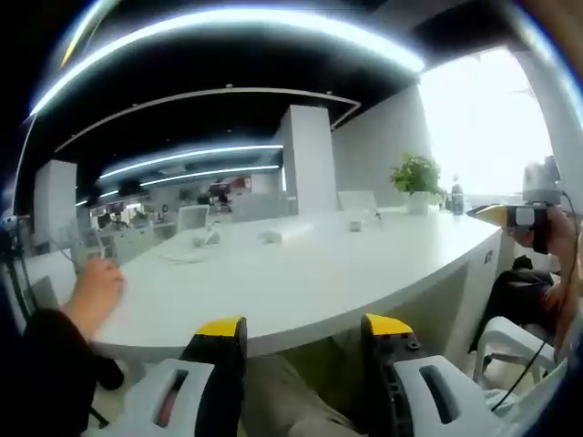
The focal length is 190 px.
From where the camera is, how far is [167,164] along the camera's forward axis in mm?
3886

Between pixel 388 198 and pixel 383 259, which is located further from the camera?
pixel 388 198

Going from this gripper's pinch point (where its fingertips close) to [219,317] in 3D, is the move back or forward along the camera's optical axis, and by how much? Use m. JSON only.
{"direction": "forward", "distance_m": 0.052}

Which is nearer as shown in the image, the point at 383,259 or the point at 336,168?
the point at 383,259

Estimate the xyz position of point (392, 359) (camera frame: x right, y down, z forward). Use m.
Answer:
(0.039, 0.054, 0.061)

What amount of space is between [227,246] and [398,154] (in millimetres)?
2813

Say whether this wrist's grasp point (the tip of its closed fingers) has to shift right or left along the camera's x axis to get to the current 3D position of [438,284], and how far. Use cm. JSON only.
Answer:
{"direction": "right", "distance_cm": 21.9}

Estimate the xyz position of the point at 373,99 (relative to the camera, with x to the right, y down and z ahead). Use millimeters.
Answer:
(1260, -2227, 2568)

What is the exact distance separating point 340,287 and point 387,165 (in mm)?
3002

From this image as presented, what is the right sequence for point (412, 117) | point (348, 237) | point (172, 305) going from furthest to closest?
point (412, 117), point (348, 237), point (172, 305)

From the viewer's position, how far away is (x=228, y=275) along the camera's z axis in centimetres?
29.6

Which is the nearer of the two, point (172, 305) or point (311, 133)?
point (172, 305)

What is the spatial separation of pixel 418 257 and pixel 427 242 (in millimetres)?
123

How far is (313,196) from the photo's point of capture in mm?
3230

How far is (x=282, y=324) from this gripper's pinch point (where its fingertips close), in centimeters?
5.7

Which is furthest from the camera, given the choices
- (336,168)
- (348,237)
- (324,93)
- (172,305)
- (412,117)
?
(336,168)

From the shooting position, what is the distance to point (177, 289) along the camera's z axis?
239 millimetres

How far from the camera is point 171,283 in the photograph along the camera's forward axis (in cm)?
25.7

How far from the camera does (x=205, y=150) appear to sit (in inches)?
156.32

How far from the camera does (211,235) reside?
57.6 centimetres

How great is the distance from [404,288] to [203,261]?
0.370m

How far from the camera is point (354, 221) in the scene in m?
0.607

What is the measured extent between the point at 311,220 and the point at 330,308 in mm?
774

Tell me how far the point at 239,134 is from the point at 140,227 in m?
2.925

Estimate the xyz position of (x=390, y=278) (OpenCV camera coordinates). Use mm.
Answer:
(124, 65, 237)

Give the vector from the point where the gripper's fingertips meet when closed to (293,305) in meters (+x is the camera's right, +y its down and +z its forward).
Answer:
(-0.003, 0.031, 0.074)

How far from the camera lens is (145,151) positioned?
3303 millimetres
